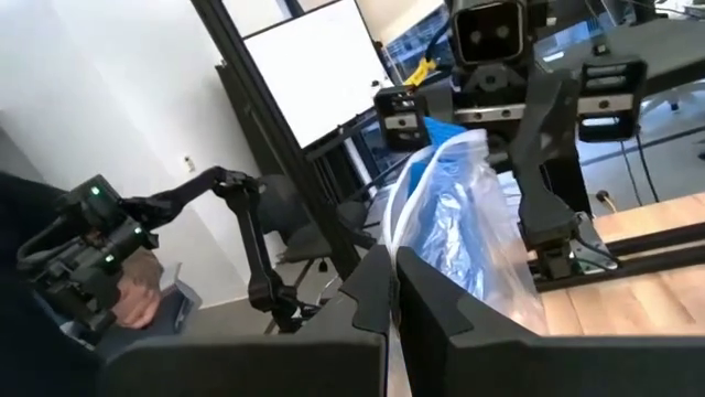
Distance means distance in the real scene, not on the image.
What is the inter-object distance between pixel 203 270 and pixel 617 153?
3.38 metres

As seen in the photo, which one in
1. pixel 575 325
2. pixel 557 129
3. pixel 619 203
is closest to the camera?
pixel 557 129

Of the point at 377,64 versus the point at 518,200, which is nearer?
the point at 518,200

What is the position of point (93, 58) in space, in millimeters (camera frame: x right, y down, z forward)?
(-1851, -985, 2465)

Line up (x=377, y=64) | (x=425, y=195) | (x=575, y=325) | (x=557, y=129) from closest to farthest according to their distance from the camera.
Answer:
(x=425, y=195) → (x=557, y=129) → (x=575, y=325) → (x=377, y=64)

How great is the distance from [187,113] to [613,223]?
2984 mm

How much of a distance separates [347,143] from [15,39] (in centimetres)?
252.3

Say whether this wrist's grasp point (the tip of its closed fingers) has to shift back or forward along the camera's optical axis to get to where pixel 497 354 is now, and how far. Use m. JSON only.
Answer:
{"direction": "back", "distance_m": 0.067}

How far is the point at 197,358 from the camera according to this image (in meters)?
0.04

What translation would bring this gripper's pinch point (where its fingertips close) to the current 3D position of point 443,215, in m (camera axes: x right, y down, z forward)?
(0.021, -0.013, 0.022)

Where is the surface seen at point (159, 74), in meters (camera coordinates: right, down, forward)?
(-1.547, -0.977, 2.751)

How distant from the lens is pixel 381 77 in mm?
3309

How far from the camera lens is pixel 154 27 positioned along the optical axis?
275.5 cm

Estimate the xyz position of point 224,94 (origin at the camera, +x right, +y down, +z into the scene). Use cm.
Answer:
(-116.8, -92.3, 309.8)

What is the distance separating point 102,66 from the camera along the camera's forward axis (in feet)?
8.21

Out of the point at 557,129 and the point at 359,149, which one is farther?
the point at 359,149

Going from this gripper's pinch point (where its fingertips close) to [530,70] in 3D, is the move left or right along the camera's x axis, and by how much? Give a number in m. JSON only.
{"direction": "right", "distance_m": 0.113}

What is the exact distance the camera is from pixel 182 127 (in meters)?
2.85

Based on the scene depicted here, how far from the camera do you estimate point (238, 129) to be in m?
3.16

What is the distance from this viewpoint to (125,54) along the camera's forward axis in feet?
8.53

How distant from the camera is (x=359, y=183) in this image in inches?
136.50

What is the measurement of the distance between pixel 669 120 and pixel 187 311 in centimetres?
357.8

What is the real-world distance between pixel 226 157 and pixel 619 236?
2.93 metres

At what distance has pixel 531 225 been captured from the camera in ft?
1.90

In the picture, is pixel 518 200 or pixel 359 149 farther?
pixel 359 149

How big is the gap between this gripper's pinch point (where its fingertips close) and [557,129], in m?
0.19

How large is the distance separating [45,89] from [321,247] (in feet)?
8.21
